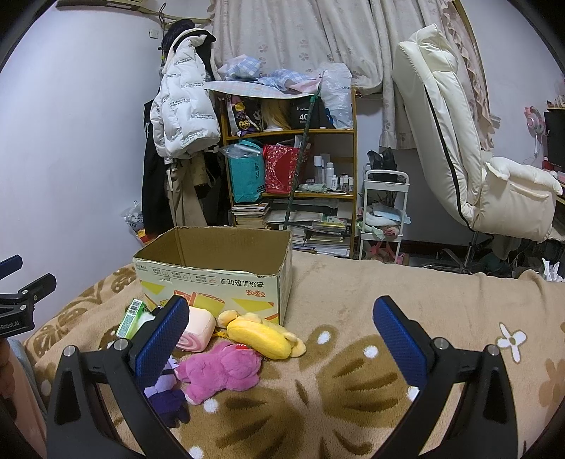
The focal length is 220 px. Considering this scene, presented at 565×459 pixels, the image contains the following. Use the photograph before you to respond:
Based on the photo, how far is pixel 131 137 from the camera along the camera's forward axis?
104.7 cm

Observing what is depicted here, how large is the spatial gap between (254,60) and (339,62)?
0.504 meters

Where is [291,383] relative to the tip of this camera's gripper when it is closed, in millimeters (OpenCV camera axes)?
(13, 153, 101)

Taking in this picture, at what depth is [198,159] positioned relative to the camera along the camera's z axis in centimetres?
114.0

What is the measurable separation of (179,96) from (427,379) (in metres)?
1.114

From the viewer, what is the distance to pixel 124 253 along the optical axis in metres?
1.127

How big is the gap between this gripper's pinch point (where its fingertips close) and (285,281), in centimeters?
18.2

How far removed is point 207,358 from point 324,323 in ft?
0.611

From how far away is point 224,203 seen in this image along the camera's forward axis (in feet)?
4.282

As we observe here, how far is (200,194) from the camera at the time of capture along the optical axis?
120.7 centimetres

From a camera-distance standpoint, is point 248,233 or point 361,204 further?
point 361,204

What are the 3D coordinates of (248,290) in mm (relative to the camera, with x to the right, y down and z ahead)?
(-41, 71, 268)

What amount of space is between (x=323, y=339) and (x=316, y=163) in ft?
3.131

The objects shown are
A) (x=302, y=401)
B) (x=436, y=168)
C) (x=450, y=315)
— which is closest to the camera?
(x=302, y=401)

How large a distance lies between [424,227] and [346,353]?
1.262 metres

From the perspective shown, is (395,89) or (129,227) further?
(129,227)

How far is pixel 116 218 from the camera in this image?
1052mm

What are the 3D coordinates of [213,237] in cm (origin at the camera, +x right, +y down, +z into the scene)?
(-13.2, 0.7, 41.0)

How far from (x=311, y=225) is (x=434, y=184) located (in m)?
0.661

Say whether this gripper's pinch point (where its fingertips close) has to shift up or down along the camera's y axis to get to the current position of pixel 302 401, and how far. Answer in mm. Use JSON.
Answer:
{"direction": "down", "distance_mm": 165}

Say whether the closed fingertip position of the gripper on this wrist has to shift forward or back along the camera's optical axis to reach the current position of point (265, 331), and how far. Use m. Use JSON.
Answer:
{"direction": "forward", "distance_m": 0.109}

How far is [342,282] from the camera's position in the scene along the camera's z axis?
425mm

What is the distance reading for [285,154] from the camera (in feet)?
3.373

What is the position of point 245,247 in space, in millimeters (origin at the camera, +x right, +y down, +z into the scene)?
(-67, 25, 404)

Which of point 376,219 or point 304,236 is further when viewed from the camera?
point 304,236

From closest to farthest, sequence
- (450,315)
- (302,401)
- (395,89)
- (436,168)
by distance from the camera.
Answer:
1. (302,401)
2. (450,315)
3. (436,168)
4. (395,89)

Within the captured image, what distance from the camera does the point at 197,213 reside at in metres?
1.193
